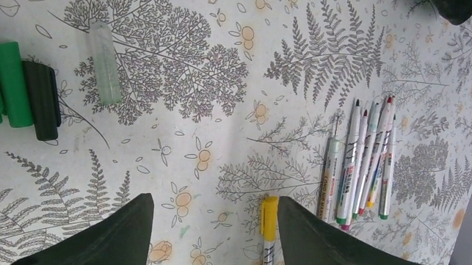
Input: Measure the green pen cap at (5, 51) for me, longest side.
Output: 4.0 cm
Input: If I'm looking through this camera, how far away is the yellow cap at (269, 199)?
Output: 28.4 cm
